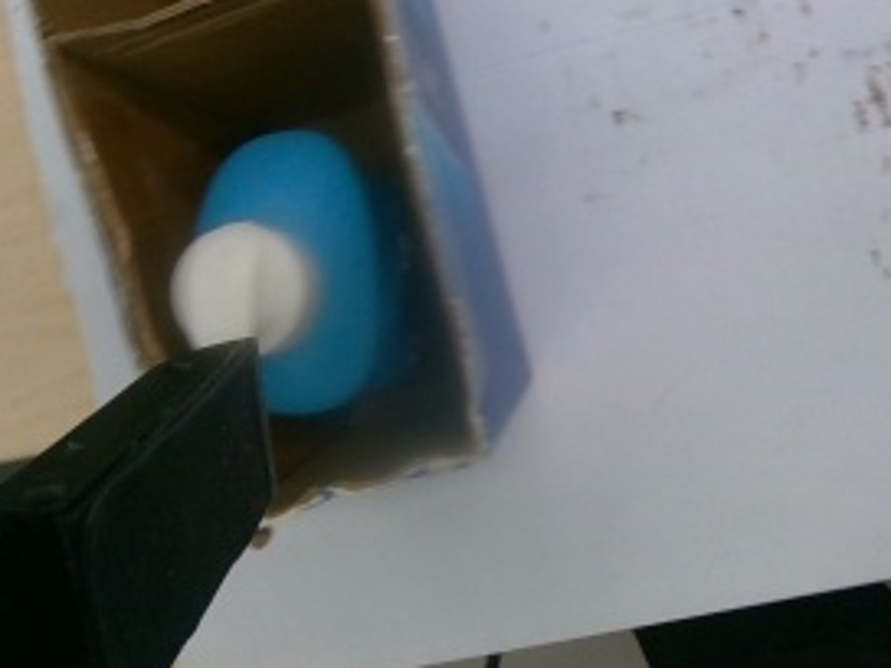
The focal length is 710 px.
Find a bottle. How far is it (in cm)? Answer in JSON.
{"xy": [289, 279], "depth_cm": 17.3}
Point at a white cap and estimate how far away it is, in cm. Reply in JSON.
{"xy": [244, 286], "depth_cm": 16.3}
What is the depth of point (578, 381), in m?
0.365
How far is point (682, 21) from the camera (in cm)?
34.8
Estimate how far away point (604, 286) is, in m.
0.360
